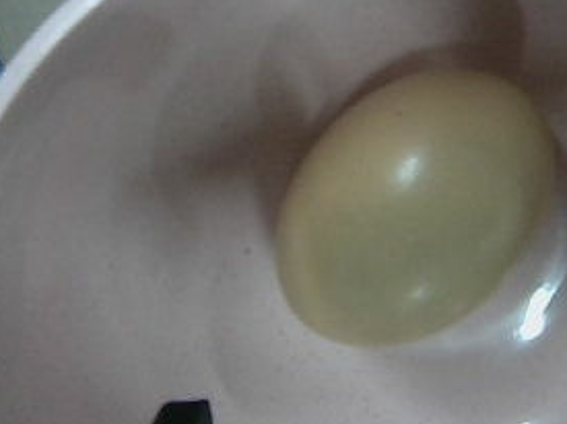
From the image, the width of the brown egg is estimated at 5.6 centimeters.
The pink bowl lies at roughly 14.3 centimeters from the camera.
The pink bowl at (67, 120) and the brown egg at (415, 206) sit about 5.8 centimeters from each other.
